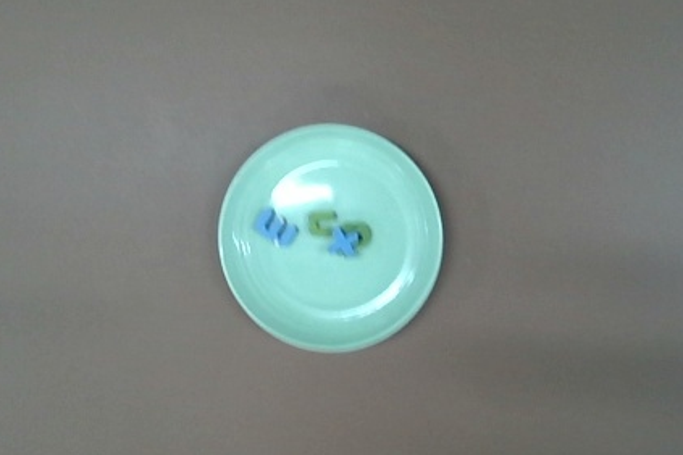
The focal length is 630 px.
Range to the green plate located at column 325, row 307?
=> Approximately 58.3cm.
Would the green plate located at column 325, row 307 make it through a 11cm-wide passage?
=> nope
